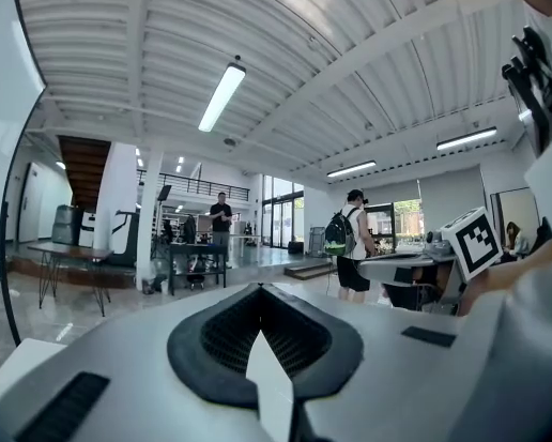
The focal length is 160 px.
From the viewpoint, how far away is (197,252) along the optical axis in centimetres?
259.5

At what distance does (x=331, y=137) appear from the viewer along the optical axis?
2792mm

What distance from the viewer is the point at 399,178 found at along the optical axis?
3998 mm

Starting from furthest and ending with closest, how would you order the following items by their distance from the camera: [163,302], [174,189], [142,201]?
[174,189]
[142,201]
[163,302]

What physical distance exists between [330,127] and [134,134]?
358.6 centimetres

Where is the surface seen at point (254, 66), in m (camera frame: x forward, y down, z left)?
(1.310, -1.698, 0.202)

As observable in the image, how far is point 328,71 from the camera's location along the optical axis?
4.270 feet

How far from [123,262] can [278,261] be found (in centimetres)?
378.5

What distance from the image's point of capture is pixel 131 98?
123.4 centimetres

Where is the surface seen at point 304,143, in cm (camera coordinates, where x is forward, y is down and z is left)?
(307.6, -157.0, -60.7)

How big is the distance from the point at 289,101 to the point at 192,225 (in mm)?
3330

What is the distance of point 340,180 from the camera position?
17.235ft

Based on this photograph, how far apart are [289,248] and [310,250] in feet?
2.72

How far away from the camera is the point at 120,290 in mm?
1909

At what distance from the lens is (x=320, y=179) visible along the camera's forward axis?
524.0 centimetres

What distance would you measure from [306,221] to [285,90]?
4.91 metres

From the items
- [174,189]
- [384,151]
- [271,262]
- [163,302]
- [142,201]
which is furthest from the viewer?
[174,189]

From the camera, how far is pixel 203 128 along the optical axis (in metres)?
1.94

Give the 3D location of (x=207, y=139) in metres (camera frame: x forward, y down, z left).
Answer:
(2.813, -1.639, 1.379)

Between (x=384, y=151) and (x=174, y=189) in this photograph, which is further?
(x=174, y=189)

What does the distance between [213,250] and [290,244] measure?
394.7cm

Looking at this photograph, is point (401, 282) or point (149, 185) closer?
point (401, 282)

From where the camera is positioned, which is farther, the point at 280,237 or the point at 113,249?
the point at 280,237
